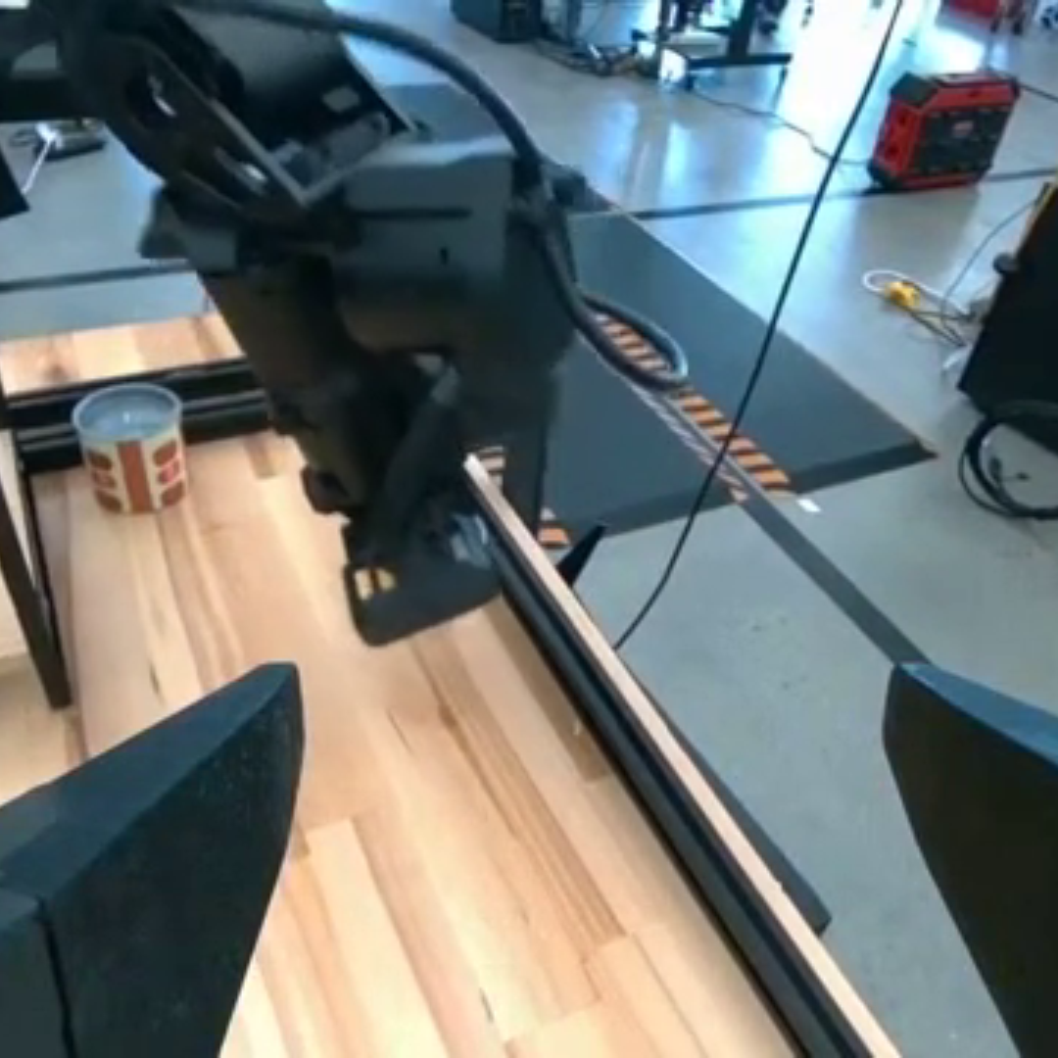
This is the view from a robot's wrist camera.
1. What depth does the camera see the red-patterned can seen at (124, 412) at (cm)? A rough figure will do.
~61 cm
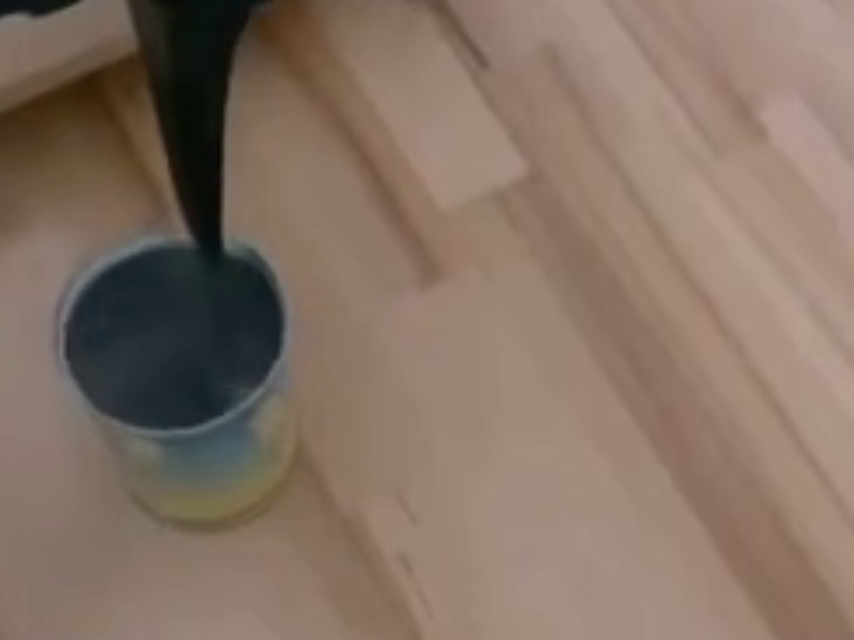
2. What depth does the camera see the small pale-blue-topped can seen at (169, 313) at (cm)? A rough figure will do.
~35 cm
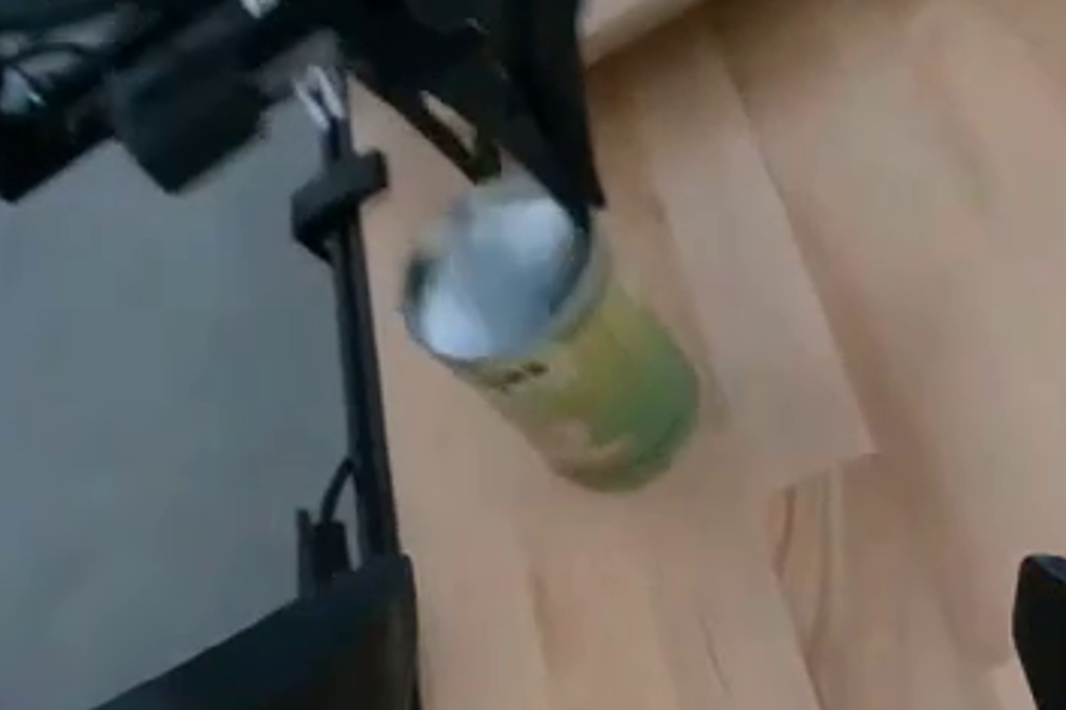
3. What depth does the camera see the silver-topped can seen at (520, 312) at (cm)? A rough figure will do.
~29 cm
